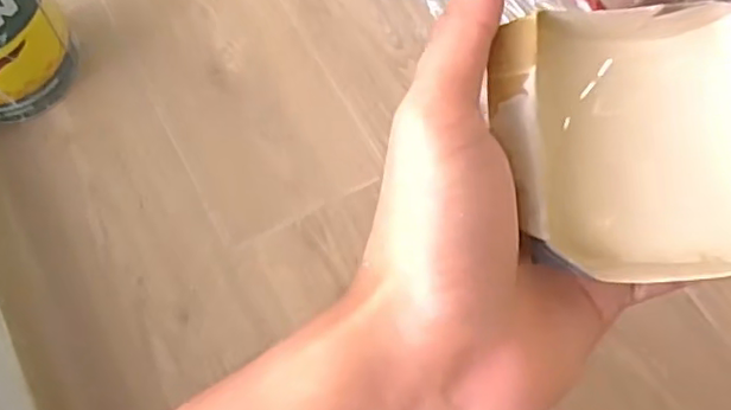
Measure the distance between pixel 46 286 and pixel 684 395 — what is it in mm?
663

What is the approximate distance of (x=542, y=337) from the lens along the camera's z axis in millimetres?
217

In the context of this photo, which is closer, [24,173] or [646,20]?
[646,20]

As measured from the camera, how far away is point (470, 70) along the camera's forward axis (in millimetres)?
207

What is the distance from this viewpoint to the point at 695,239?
0.233 meters

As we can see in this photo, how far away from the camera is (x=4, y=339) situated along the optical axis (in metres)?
0.690

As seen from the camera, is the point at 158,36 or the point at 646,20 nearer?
the point at 646,20

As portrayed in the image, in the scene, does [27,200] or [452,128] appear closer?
[452,128]

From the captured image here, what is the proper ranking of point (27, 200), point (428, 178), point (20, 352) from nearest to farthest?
point (428, 178) < point (20, 352) < point (27, 200)

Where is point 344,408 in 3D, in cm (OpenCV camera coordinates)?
(-0.6, 5.5, 19.3)

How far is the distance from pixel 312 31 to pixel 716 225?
67.6cm

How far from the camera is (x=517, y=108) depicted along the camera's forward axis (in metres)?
0.221

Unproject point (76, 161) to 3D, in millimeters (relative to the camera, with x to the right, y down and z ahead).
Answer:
(-344, -51, 791)

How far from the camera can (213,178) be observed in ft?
2.543

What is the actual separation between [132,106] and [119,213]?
0.138m

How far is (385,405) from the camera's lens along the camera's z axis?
0.195 m

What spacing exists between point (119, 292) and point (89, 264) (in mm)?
50

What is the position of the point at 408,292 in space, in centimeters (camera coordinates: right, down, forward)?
(1.1, 2.3, 19.1)

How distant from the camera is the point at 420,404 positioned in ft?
0.645

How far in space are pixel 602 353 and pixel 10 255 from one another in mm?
638

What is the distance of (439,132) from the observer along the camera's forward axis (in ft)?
0.639

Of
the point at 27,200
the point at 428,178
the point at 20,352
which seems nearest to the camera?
the point at 428,178
